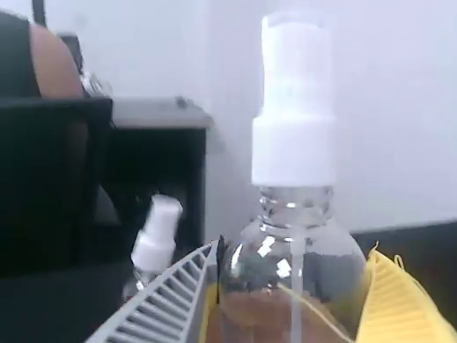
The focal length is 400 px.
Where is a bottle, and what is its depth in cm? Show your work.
Location: (155, 245)
Opposite edges: (134, 245), (171, 256)
Span in pixels = √((171 - 134)² + (256 - 245)²) = 39 px
Actual span ≈ 2.4 cm
Distance = focal length × actual span / span in pixels = 400 × 2.4 / 39 = 24.6 cm
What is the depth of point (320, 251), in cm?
11.0
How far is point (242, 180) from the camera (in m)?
1.730
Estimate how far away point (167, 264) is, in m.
0.258
